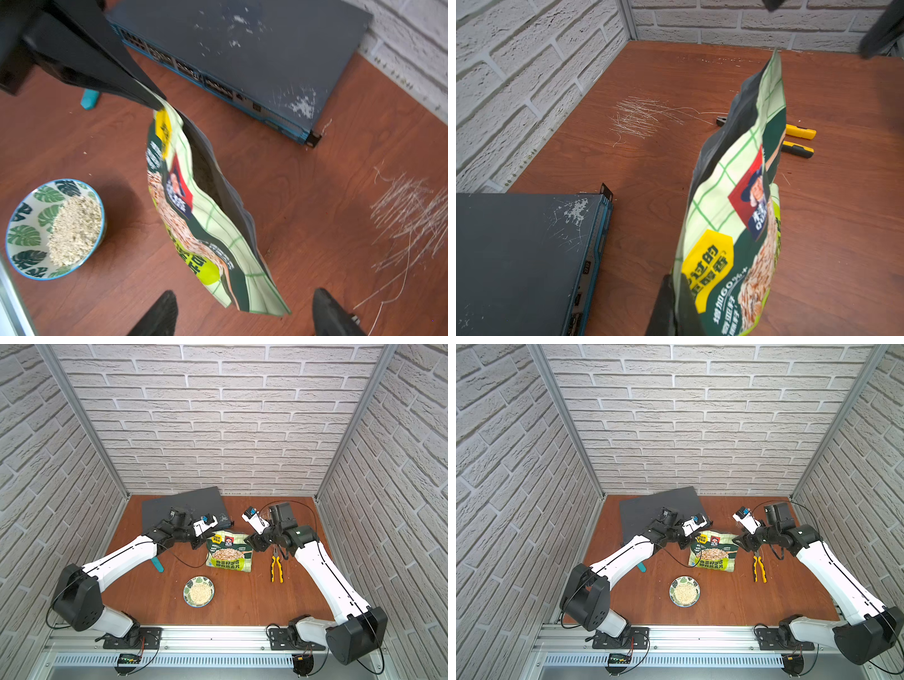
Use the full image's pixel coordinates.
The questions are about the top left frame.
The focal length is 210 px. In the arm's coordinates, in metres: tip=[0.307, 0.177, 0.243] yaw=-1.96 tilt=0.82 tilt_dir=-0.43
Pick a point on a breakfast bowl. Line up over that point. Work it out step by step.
Breakfast bowl: pixel (25, 234)
Going straight down, the gripper lands at: (245, 291)
Error right in the image ≈ -0.296 m
Error up in the image ≈ 0.049 m
Image right, in the arm's axes = (cos(yaw), sin(yaw)) = (cos(-1.96), sin(-1.96)) = (-0.379, -0.925)
Image up, in the arm's axes = (-sin(yaw), cos(yaw)) = (0.925, -0.379)
Move = error right × image right + error up × image up = -0.296 × (-0.379, -0.925) + 0.049 × (0.925, -0.379) = (0.158, 0.255) m
Target = tip + move = (0.307, 0.177) + (0.158, 0.255) = (0.465, 0.432) m
Distance to move = √(0.158² + 0.255²) = 0.300 m
Already lined up (within 0.02 m)? 0.300 ≥ 0.02, so no
